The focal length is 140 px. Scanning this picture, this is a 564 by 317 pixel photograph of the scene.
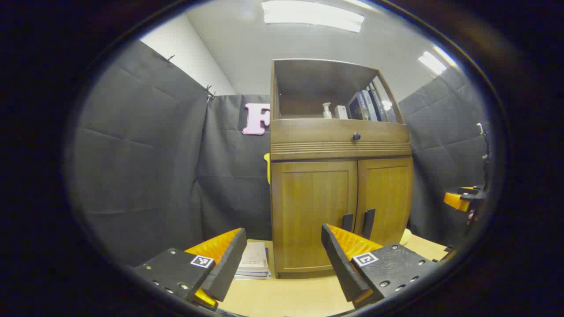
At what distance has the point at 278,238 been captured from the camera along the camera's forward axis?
39.3cm

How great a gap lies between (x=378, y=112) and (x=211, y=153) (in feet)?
3.561

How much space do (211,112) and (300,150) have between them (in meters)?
0.978

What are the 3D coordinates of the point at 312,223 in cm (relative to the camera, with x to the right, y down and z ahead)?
(9.9, 22.7, 40.0)

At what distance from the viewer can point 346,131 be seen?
435 millimetres

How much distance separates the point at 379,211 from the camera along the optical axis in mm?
397

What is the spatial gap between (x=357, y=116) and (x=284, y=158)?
52.9 centimetres

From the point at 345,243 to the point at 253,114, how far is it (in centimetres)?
115.2

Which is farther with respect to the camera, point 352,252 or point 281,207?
point 281,207

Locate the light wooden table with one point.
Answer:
[286, 295]

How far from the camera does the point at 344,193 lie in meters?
0.411

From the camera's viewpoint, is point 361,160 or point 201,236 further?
point 201,236

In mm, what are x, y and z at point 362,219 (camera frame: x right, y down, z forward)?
(284, 236, 396)

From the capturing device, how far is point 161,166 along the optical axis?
55.7 centimetres

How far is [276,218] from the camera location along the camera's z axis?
1.321ft

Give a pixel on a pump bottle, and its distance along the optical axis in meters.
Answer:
(326, 110), 0.622 meters

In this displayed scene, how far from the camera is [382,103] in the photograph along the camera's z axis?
55.9 centimetres

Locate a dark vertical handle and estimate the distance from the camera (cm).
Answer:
(347,222), 38.8 cm

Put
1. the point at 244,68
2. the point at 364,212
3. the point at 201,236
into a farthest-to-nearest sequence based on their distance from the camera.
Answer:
the point at 244,68 > the point at 201,236 > the point at 364,212

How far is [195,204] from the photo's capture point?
755 millimetres
